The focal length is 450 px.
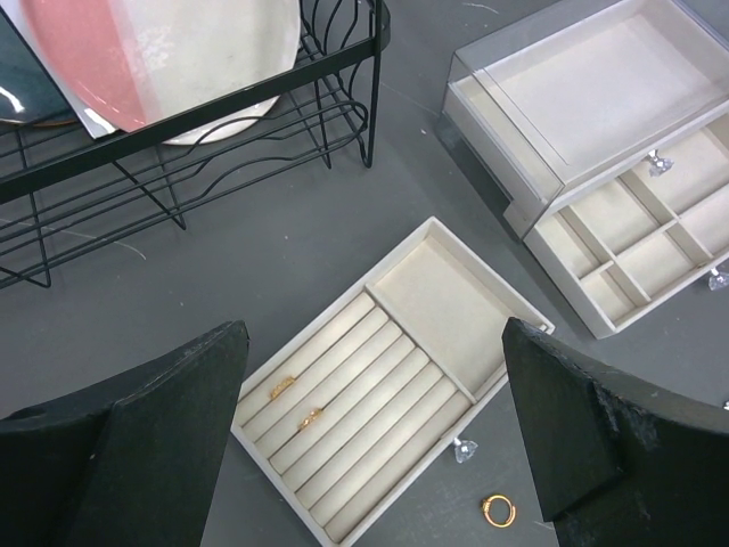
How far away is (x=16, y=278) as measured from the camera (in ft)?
1.237

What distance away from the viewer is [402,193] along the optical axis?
0.411 m

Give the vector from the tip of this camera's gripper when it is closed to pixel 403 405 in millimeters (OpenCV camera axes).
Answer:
(24, 79, 185)

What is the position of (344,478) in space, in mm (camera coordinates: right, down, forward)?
(-18, 146, 317)

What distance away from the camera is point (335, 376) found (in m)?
0.341

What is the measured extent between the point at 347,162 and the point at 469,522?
31.8 cm

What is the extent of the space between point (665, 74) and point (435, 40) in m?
0.222

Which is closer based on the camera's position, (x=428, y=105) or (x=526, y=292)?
(x=526, y=292)

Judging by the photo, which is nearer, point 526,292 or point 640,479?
point 640,479

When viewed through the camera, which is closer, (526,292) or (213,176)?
(526,292)

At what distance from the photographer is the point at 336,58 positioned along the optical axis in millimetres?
266

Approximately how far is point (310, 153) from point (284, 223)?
0.244ft

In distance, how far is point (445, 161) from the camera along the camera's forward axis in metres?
0.422

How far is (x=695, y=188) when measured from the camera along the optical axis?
0.406m

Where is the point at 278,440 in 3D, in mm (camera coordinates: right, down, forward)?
(-67, 122, 326)

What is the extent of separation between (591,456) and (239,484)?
0.998 feet

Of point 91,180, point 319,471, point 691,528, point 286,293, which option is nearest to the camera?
point 691,528

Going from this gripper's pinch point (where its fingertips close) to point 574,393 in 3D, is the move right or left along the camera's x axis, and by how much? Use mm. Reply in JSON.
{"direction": "right", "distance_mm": 44}

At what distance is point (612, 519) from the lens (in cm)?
8.1

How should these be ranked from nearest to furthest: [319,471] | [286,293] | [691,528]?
[691,528] → [319,471] → [286,293]

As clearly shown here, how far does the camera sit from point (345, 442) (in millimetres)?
326

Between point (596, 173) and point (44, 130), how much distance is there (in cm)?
50.7

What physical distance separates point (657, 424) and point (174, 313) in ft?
1.215

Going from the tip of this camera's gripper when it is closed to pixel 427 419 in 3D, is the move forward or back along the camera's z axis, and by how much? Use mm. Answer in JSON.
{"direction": "forward", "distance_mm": 182}

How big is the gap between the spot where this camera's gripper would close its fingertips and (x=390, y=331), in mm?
206

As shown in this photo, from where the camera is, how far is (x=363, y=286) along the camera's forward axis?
360 mm

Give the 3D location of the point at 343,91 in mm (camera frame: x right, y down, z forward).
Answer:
(-27, -184, 448)
